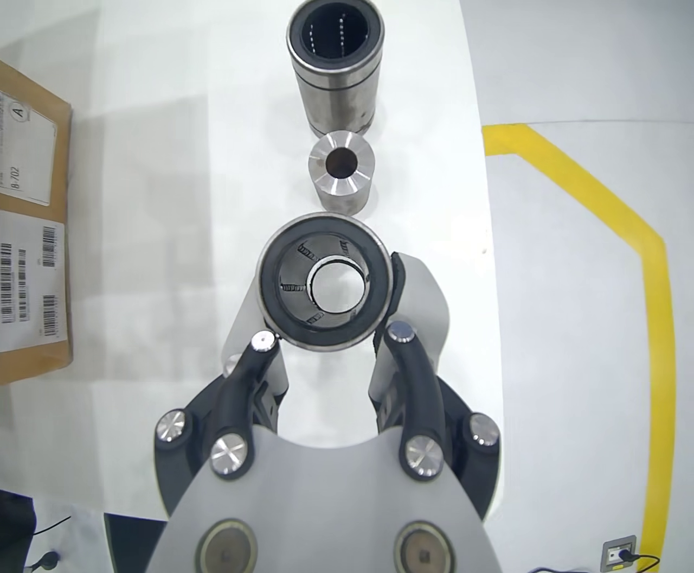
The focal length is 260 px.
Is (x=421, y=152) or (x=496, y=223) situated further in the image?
(x=496, y=223)

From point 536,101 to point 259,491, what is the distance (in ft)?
3.753

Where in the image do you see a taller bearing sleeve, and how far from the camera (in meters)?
[336, 70], 0.124 meters

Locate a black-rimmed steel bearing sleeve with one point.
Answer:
(271, 281)

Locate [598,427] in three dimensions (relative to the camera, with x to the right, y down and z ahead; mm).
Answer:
(797, 450, 691)

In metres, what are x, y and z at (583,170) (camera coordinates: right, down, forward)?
(0.774, -0.335, 0.732)

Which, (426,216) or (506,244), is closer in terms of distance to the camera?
(426,216)

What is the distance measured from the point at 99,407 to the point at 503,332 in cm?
87.8

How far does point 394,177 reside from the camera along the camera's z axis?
0.623 feet

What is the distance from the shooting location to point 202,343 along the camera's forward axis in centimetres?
20.4

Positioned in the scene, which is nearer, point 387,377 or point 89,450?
point 387,377

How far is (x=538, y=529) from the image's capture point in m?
0.695

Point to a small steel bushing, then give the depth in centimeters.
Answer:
[341,173], 14.8 centimeters

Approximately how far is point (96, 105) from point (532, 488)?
1.236m

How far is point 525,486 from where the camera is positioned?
70.7 cm

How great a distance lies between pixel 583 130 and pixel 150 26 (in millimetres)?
1120

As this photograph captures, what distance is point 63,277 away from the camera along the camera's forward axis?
8.17 inches

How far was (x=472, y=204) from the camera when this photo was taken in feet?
0.603

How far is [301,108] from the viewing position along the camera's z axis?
0.650 ft

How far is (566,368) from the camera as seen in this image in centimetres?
71.2
